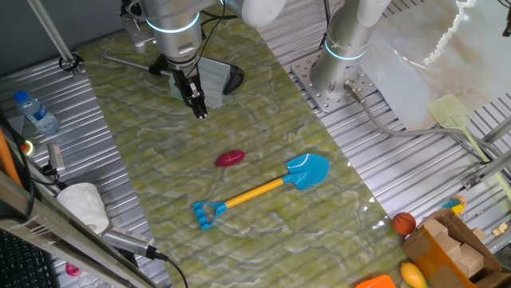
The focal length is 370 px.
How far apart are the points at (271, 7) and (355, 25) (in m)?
0.414
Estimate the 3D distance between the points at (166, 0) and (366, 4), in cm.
50.4
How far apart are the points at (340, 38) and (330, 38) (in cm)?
4.3
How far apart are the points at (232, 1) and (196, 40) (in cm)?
13.5
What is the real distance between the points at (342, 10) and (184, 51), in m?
0.472
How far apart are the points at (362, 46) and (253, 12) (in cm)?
53.0
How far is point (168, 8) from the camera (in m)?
0.629
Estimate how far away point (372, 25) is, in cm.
98.1
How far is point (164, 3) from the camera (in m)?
0.619
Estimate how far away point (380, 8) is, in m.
0.925
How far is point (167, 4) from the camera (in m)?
0.621
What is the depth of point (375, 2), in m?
0.888
